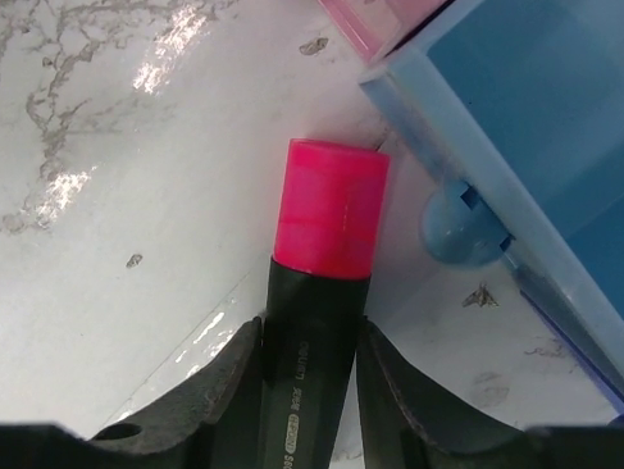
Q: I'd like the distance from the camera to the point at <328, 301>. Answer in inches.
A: ~5.1 in.
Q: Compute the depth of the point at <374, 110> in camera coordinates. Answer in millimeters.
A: ~134 mm.
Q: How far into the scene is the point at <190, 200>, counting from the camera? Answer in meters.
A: ~0.142 m.
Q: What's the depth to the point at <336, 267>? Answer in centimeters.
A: ~12.8 cm.
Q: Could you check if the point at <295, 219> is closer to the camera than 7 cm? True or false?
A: False.
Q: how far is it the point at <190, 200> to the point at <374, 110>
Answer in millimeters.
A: ~56 mm.
